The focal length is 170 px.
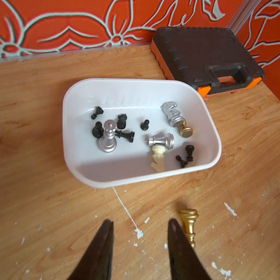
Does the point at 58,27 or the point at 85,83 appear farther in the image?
the point at 58,27

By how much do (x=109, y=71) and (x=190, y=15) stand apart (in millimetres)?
318

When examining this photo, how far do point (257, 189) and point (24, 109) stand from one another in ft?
1.51

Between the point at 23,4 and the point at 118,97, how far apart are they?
221 millimetres

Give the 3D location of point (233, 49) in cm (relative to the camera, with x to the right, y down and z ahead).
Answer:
(25.2, -23.0, 44.5)

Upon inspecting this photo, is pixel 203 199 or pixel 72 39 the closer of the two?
pixel 203 199

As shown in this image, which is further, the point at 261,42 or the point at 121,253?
the point at 261,42

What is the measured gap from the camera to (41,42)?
13.61 inches

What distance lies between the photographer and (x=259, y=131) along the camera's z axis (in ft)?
1.38

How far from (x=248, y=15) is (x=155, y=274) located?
2.464 ft

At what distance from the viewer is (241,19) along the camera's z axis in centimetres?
57.6

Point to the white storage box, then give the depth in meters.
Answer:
[143,177], 0.221 meters

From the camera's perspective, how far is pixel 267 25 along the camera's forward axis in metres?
0.53

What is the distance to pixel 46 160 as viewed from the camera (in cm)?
26.0

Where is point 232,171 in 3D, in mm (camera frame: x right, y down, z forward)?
(187, 60, 346)

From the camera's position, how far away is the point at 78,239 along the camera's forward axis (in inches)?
9.08

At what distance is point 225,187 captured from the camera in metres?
0.33

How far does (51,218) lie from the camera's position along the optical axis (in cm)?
23.2
